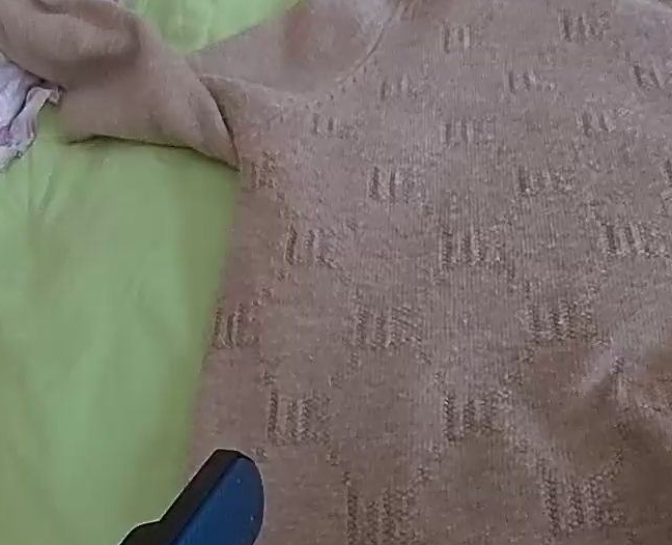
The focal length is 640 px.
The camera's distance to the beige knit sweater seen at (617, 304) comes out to 8.9in.
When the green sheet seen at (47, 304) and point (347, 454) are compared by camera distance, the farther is the green sheet seen at (47, 304).
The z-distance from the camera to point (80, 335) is 12.2in.
